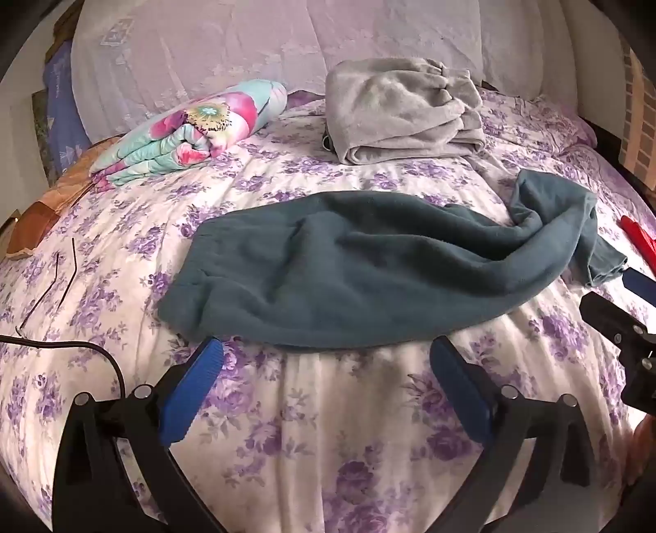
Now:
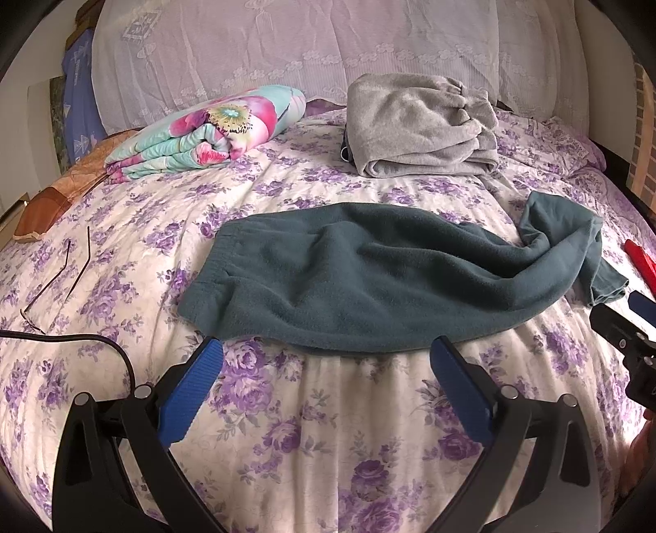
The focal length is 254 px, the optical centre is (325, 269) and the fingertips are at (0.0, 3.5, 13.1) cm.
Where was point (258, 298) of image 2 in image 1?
[233, 298]
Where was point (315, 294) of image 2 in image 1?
[291, 289]
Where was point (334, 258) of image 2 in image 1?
[312, 250]
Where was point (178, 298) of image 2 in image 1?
[160, 302]
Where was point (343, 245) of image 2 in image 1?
[322, 236]
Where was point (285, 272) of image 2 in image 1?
[262, 269]
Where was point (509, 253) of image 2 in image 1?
[498, 234]
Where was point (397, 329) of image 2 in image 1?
[379, 321]
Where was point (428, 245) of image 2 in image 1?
[410, 230]
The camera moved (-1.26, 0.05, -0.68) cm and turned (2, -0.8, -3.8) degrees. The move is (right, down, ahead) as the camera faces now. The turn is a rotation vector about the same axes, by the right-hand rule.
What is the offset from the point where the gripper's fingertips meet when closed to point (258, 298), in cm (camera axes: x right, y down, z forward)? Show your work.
In image 1: (233, 298)
Lens distortion: too large to triangulate
Depth ≈ 15.0 cm
Right of the camera ≈ -4.1 cm
Down from the camera ≈ 1.8 cm
From the fingertips = (right, down, depth) - fingertips = (-4.1, 1.8, 15.0) - (0.0, 3.5, 13.1) = (-4.1, -1.7, 1.9) cm
Between the fingers? no
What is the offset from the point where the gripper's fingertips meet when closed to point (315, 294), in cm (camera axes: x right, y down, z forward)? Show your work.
In image 1: (291, 289)
Lens distortion: small
Corrected for the turn = (291, 289) rotated by (-2, 0.8, 3.8) degrees = (293, 296)
Disparity in x = 293 - 315 = -22 px
Pixels from centre = 293 - 325 = -32 px
Depth = (focal length × move right - pixels from centre × move ahead) / disparity = (254 × (-1.26) - (-32) × (-0.68)) / (-22) = (-320.04 - 21.76) / (-22) = -341.8 / (-22) = 15.5 cm
Right of the camera = (x - centre x) × depth / focal length = (315 - 325) × 15.5 / 254 = -0.6 cm
Down from the camera = (y - centre y) × depth / focal length = (294 - 269) × 15.5 / 254 = 1.5 cm
From the fingertips = (right, down, depth) - fingertips = (-0.6, 1.5, 15.5) - (0.0, 3.5, 13.1) = (-0.6, -2.0, 2.4) cm
Between the fingers? no
